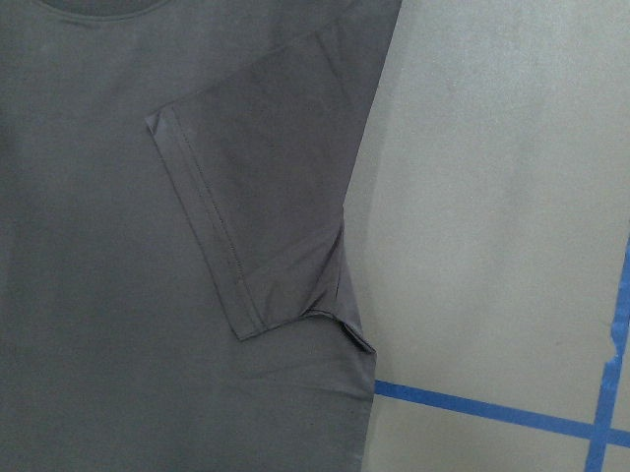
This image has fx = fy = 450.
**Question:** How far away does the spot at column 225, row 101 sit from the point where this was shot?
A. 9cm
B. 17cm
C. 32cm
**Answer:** C

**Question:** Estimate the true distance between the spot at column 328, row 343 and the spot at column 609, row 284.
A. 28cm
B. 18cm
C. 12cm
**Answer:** B

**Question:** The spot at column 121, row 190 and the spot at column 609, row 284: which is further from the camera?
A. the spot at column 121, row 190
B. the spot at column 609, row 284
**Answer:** A

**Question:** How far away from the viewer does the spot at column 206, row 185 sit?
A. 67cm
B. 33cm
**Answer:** B

